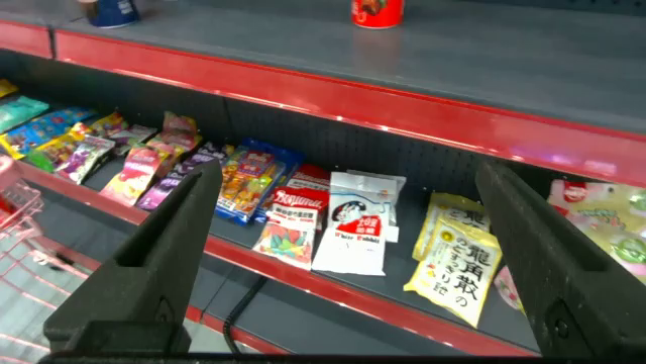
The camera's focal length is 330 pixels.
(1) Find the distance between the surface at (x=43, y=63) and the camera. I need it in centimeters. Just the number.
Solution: 106.9
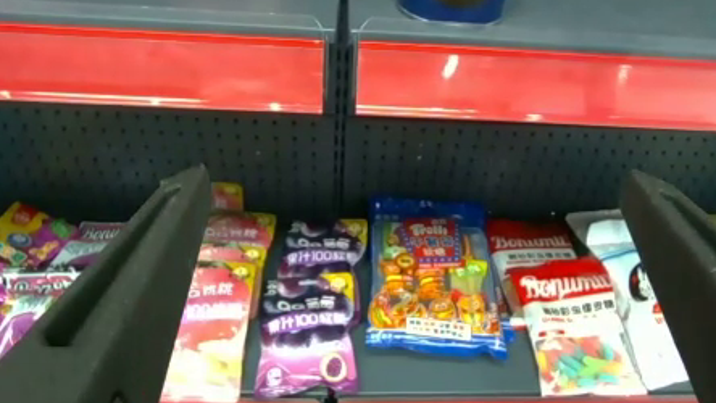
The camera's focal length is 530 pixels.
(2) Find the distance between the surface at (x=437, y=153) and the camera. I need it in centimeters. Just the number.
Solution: 70.5
